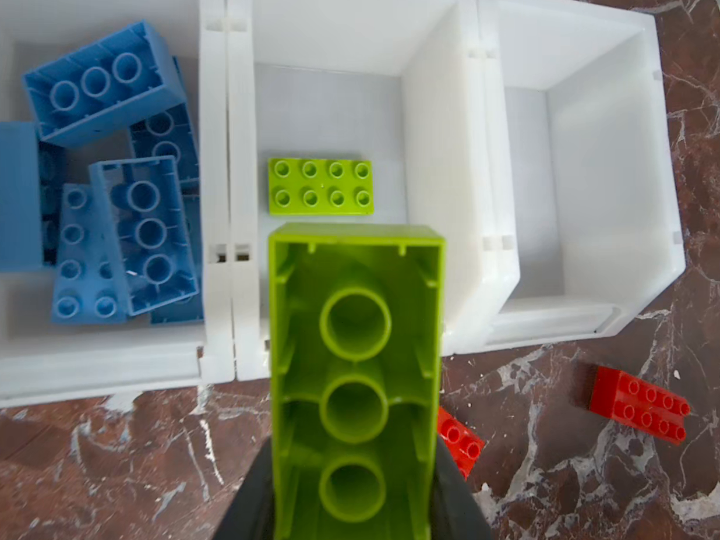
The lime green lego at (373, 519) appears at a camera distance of 74 millimetres.
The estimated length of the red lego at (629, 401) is 68 millimetres.
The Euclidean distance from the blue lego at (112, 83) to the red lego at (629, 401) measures 362 millimetres.
